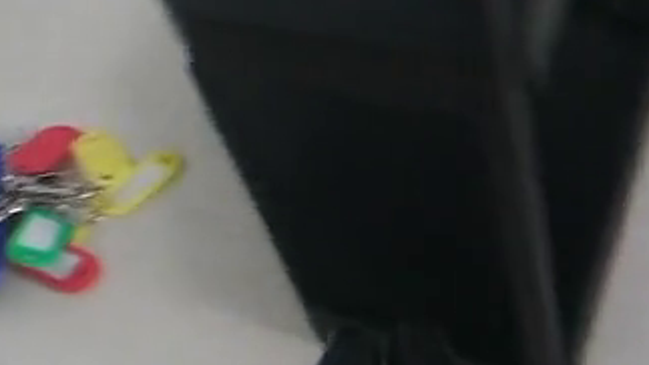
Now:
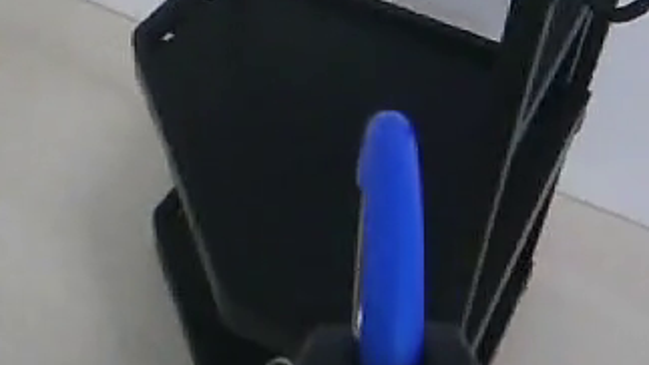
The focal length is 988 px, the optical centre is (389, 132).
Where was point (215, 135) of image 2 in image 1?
out of view
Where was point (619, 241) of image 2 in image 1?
out of view
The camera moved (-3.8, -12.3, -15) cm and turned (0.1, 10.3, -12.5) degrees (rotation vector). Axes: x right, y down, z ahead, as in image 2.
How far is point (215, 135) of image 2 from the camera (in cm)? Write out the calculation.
Match in image 1: out of view, so can't triangulate
Depth by eye ≈ 50.4 cm
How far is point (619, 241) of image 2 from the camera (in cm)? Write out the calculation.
Match in image 1: out of view, so can't triangulate
Depth by eye ≈ 70.8 cm
